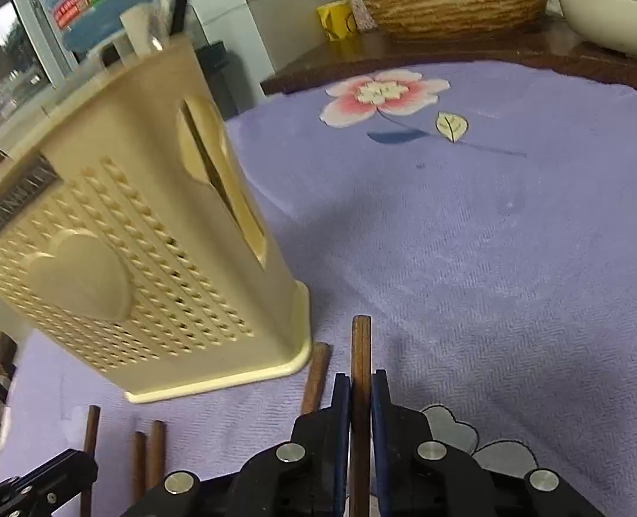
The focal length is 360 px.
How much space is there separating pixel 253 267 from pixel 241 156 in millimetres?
278

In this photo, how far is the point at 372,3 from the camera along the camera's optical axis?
55.9 cm

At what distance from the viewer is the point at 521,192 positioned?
20.9 centimetres

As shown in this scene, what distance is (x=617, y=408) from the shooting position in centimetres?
10.0

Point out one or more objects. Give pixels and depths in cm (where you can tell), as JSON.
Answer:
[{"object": "woven basin", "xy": [457, 3], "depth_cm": 45.4}, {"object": "lidded pan", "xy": [629, 14]}, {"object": "purple flowered cloth", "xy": [539, 257], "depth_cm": 17.0}, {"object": "holder", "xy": [125, 270], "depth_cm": 12.3}]

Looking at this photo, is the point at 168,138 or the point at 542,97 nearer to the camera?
the point at 168,138

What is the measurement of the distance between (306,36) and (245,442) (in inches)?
36.51

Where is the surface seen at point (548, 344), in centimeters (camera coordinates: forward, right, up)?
(13.5, 10.2, -3.7)

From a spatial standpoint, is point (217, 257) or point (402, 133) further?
point (402, 133)

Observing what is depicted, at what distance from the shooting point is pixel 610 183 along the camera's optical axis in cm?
18.2

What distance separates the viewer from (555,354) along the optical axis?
0.13 meters

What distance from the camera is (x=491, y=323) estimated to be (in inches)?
6.13

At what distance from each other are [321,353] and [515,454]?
103 millimetres

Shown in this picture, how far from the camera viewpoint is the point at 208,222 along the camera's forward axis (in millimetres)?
119

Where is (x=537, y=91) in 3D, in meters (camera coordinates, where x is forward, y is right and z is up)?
(0.304, 0.223, 0.185)

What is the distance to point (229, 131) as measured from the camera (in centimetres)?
45.4

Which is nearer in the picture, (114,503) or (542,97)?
(114,503)

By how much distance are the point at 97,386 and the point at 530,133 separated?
0.40 meters
